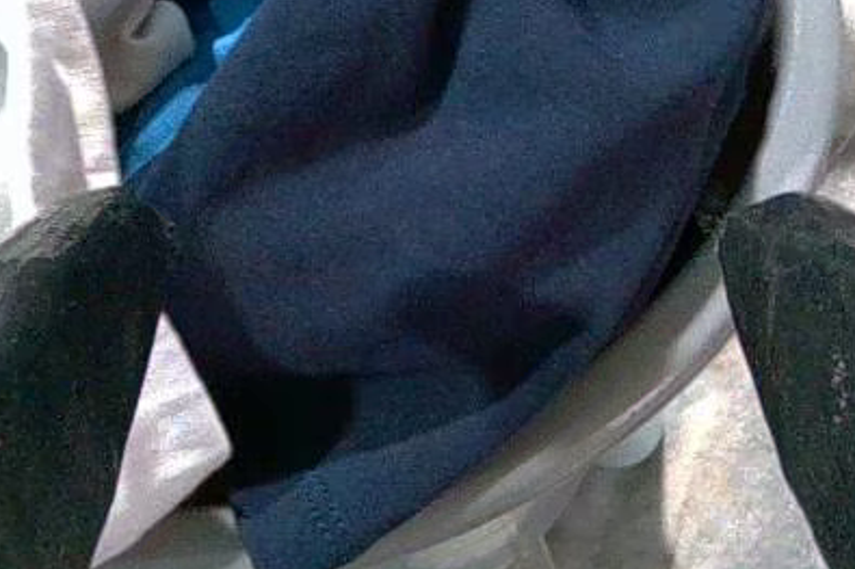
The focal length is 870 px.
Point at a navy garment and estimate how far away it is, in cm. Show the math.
Location: (431, 184)
Edge pixels: (218, 71), (684, 219)
Apparent span = sqrt((684 - 218)^2 + (219 - 71)^2) = 489 px
Actual span ≈ 8.5 cm
Distance from the camera = focal length * actual span / apparent span = 870 * 8.5 / 489 = 15.1 cm
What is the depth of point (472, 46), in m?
0.15
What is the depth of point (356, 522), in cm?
14.2
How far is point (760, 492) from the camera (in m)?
0.68
